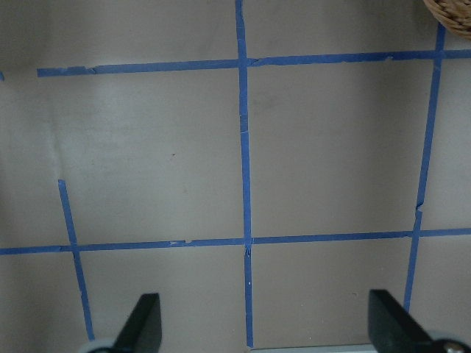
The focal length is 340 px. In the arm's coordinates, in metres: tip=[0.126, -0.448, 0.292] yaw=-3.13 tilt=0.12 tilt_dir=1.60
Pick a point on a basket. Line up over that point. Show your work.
Basket: at (452, 12)
Going straight down, the gripper lands at: (245, 168)
Error right in the image ~ 0.202 m
Error up in the image ~ 0.167 m
Image right, in the arm's axes = (cos(yaw), sin(yaw)) = (cos(-3.13), sin(-3.13)) = (-1.000, -0.012)
Image up, in the arm's axes = (-sin(yaw), cos(yaw)) = (0.012, -1.000)
Move = error right * image right + error up * image up = 0.202 * (-1.000, -0.012) + 0.167 * (0.012, -1.000) = (-0.200, -0.169) m
New position = tip + move = (0.126, -0.448) + (-0.200, -0.169) = (-0.074, -0.617) m
Distance to move = sqrt((-0.200)**2 + (-0.169)**2) = 0.262 m
Lined up already (within 0.02 m)? 0.262 >= 0.02, so no
